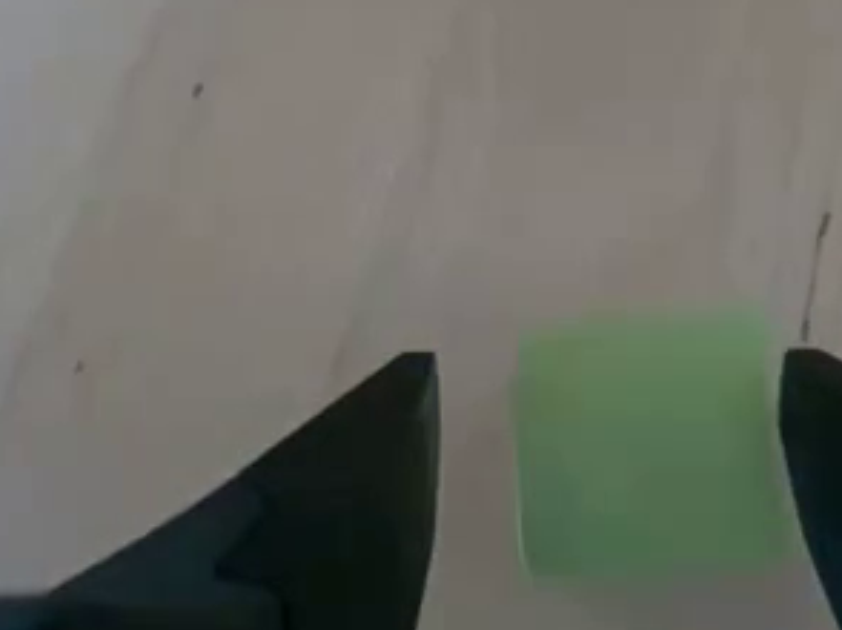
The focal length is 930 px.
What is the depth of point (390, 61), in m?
0.150
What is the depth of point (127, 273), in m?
0.143
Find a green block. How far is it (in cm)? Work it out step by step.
Pixel: (654, 496)
Edge pixels: (641, 315), (657, 573)
Span in pixels = sqrt((657 - 641)^2 + (573 - 315)^2) = 258 px
Real span: about 3.5 cm
Distance from the camera = focal length * real span / span in pixels = 930 * 3.5 / 258 = 12.6 cm
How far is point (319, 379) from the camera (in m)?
0.139
